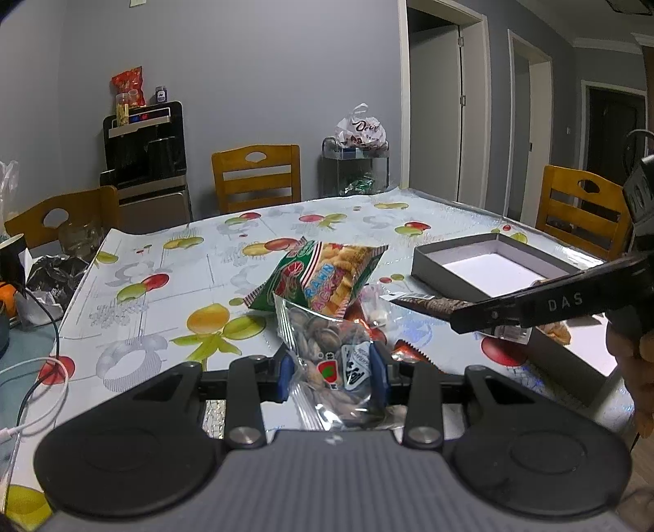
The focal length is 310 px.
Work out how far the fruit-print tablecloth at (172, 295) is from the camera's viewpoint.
14.9 in.
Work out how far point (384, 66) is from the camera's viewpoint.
59.9 in.
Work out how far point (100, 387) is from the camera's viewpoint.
8.6 in.
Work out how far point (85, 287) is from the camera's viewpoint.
14.8 in.
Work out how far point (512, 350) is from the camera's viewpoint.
10.3 in.
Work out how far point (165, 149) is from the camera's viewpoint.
44.1 in.
